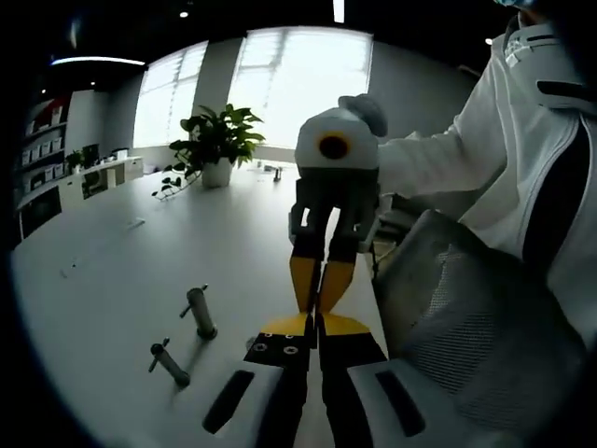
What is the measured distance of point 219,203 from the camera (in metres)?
0.583

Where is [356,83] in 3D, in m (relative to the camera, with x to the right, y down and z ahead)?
(0.552, -1.740, 1.854)

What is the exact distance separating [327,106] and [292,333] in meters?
2.456

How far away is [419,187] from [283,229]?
1.094 ft

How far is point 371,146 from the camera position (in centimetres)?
15.4

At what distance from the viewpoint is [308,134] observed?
0.497ft

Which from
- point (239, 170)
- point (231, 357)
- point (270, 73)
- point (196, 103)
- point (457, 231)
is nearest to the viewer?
point (231, 357)

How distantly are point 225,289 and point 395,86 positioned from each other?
8.620 ft

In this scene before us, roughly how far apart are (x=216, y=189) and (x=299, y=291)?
0.746m

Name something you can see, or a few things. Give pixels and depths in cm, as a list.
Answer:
- potted plant (217, 141): 66.7 cm

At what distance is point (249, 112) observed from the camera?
66.6cm

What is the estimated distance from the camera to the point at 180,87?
2.060m

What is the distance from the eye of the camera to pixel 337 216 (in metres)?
0.631

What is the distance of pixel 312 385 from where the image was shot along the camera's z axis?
0.155 meters

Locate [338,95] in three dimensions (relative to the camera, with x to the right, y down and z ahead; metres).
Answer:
(0.324, -1.580, 1.949)

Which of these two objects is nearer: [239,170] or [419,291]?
[419,291]

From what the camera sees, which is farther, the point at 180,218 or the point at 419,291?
the point at 180,218

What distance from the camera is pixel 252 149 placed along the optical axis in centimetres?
84.0
